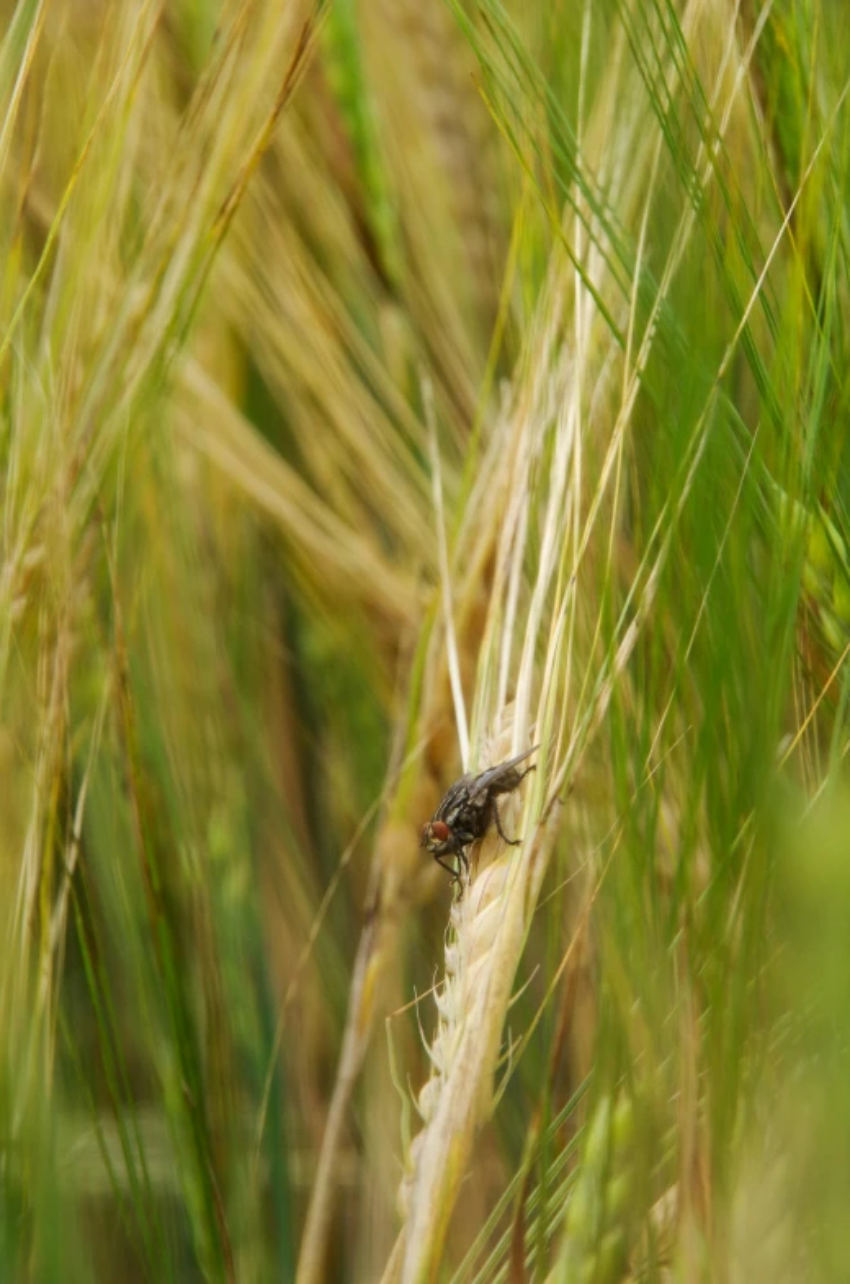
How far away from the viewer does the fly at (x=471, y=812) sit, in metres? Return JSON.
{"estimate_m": 0.143}
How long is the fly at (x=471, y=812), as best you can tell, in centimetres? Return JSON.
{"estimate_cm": 1.1}
